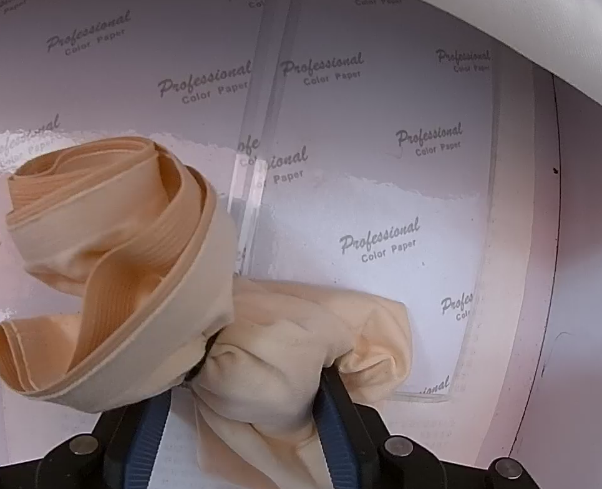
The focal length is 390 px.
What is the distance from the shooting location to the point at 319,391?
0.094 meters

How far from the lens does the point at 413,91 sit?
0.463 feet

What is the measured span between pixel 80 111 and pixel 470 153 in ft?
0.495

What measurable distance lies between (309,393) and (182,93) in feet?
0.339

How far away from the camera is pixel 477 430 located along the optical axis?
0.149 metres

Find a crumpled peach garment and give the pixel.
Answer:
(141, 266)

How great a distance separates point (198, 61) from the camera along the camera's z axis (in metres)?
0.122

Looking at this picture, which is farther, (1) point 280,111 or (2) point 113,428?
(1) point 280,111

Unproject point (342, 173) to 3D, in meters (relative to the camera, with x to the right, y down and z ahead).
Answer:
(0.015, -0.025, 0.132)

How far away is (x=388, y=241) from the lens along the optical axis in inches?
5.36

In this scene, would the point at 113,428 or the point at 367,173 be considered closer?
the point at 113,428

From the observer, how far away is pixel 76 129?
0.366ft

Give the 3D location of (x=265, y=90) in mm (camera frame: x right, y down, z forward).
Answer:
(-11, -55, 127)

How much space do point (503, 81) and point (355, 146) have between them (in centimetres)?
9.4

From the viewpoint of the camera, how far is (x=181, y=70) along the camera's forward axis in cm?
12.0

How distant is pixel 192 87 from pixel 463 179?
109mm

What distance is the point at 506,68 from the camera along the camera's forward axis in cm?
15.6

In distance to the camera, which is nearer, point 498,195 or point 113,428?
point 113,428
